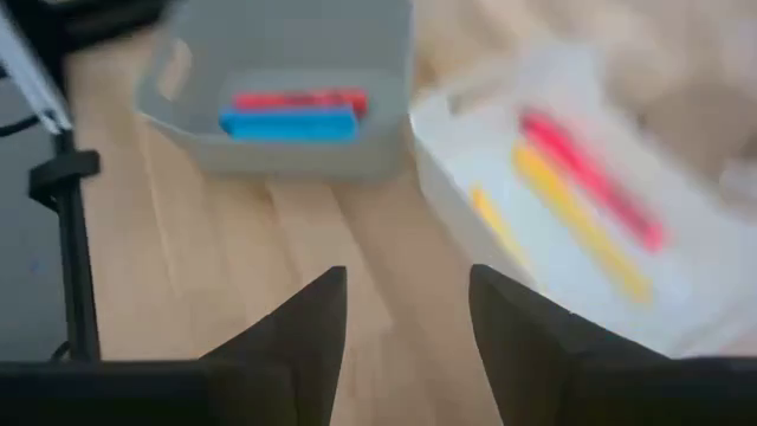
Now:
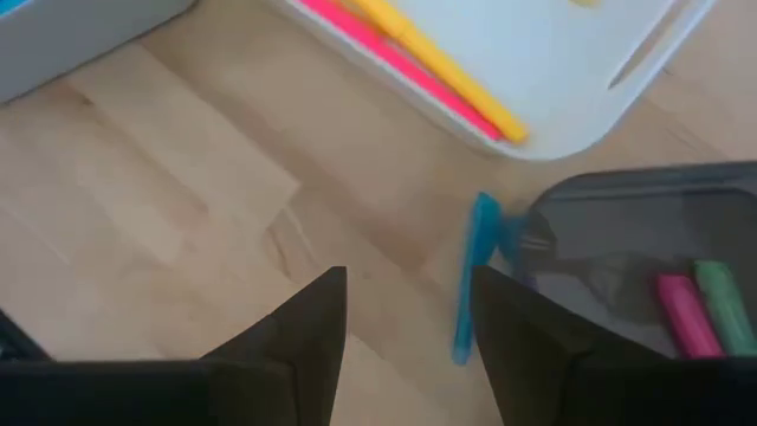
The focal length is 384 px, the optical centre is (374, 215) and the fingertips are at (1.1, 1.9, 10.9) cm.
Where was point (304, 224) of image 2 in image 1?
[383, 355]
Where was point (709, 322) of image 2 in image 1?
out of view
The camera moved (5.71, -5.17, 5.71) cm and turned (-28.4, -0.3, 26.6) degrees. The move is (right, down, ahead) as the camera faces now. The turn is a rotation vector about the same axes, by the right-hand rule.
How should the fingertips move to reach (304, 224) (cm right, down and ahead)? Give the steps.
Same point in image 1: (383, 355)
Lens distortion: small
Without the rotation = (383, 355) rotated by (28.4, 0.3, -26.6) degrees = (400, 147)
Disparity in x = 400 - 304 = 96 px
Pixels from centre = 400 - 374 = 26 px
Depth = (focal length × move right - pixels from centre × move ahead) / disparity = (384 × 5.71 - 26 × 5.71) / 96 = (2192.64 - 148.46) / 96 = 2044.18 / 96 = 21.3 cm
Right of the camera = (x - centre x) × depth / focal length = (304 - 374) × 21.3 / 384 = -3.9 cm
Down from the camera = (y - centre y) × depth / focal length = (224 - 215) × 21.3 / 384 = 0.5 cm
Offset = (right, down, depth) - fingertips = (-3.9, 0.5, 21.3) - (1.1, 1.9, 10.9) = (-5.0, -1.4, 10.4) cm
Between the fingers? no
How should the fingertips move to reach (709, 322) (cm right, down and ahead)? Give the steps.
Same point in image 1: out of view, so can't triangulate
Depth ≈ 17.1 cm
Right of the camera ≈ 15.1 cm
Down from the camera ≈ 4.8 cm
Offset = (right, down, depth) - fingertips = (15.1, 4.8, 17.1) - (1.1, 1.9, 10.9) = (14.0, 2.9, 6.2) cm
Between the fingers? no
